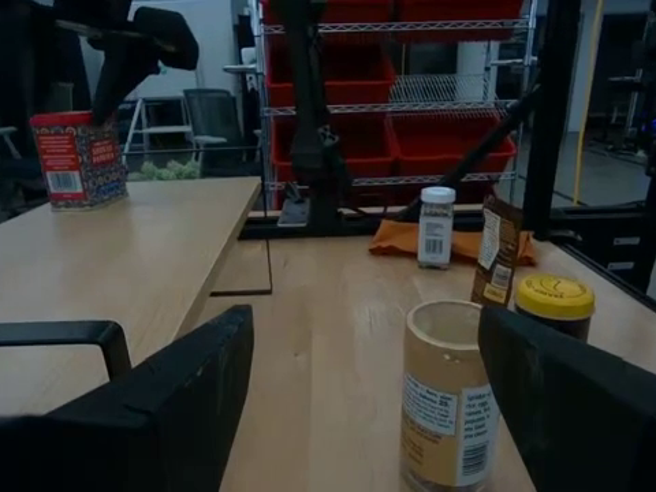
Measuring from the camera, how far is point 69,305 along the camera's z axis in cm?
21.3

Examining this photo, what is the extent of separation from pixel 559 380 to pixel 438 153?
2224 millimetres

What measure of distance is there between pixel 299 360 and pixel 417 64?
8.006 feet

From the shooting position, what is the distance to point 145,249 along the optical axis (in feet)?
0.948

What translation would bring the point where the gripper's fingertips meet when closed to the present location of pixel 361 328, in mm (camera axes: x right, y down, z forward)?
(25, 67, 359)

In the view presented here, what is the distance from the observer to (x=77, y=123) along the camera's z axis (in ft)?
1.212

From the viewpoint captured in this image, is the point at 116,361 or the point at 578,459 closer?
the point at 578,459

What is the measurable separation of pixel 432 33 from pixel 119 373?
6.961 ft

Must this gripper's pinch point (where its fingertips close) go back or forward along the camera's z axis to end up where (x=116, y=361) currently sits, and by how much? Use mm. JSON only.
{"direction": "forward", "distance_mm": 22}

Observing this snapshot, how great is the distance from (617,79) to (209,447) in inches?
228.73

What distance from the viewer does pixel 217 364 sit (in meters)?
0.079

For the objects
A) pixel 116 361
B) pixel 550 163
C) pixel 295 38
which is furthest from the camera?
pixel 550 163

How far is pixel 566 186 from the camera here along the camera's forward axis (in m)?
3.725

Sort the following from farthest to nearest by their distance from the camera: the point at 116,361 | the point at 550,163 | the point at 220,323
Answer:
1. the point at 550,163
2. the point at 116,361
3. the point at 220,323

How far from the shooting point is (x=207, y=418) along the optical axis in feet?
0.247

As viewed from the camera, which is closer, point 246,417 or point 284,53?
point 246,417

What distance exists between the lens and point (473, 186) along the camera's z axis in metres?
2.146

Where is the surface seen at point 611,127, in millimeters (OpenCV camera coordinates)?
(3123, -1302, 4840)

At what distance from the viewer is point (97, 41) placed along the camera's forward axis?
0.396m

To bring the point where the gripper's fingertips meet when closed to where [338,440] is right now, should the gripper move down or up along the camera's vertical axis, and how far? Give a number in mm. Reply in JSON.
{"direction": "down", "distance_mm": 122}

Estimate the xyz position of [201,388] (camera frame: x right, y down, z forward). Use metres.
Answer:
(-0.021, 0.024, 0.073)

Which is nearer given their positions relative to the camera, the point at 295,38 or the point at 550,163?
the point at 295,38

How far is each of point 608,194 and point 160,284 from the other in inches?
159.29

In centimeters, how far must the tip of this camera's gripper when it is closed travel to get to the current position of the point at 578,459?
5.1

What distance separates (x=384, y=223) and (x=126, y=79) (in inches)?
17.99

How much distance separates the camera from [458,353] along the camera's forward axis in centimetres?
23.3

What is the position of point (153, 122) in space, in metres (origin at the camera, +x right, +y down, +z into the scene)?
(-1.911, -1.356, 4.847)
